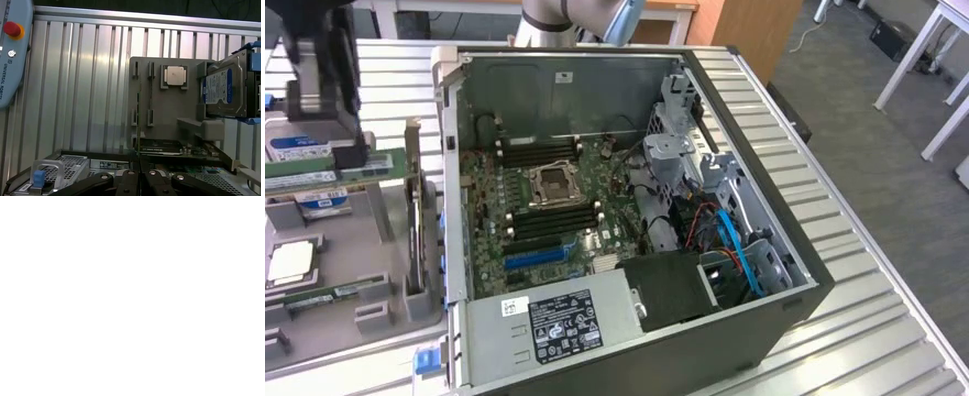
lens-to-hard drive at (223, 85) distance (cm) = 28.2
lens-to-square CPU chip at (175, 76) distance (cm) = 36.5
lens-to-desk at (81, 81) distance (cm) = 38.3
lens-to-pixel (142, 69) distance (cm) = 37.9
